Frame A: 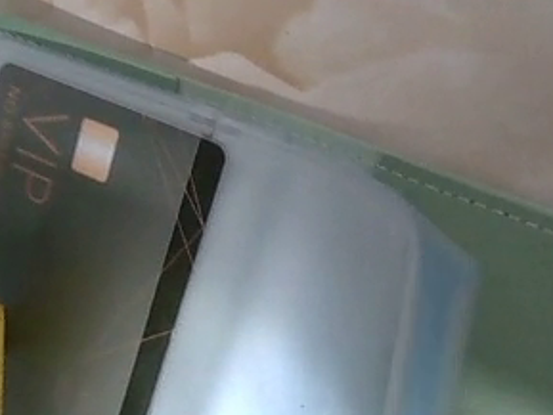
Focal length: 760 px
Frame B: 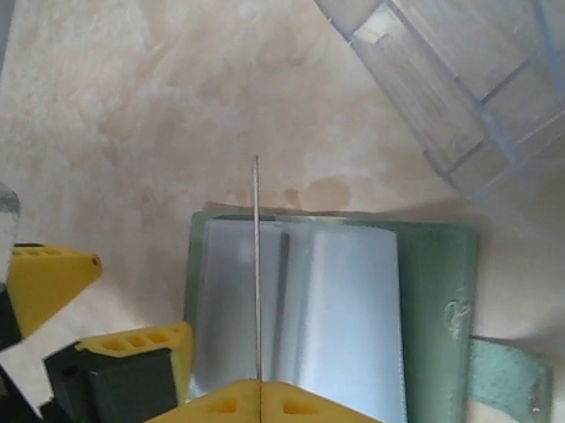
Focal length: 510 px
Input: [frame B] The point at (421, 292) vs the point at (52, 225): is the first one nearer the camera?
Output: Yes
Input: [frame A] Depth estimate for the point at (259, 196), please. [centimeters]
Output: About 14.0 centimetres.
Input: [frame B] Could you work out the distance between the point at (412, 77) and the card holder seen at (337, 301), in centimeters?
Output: That's roughly 10.1 centimetres.
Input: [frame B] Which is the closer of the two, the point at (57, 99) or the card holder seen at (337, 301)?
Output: The card holder seen at (337, 301), it seems.
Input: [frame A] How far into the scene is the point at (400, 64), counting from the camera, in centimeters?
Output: Approximately 13.7 centimetres.
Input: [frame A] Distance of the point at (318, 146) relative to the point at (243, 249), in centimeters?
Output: Looks like 2.4 centimetres.
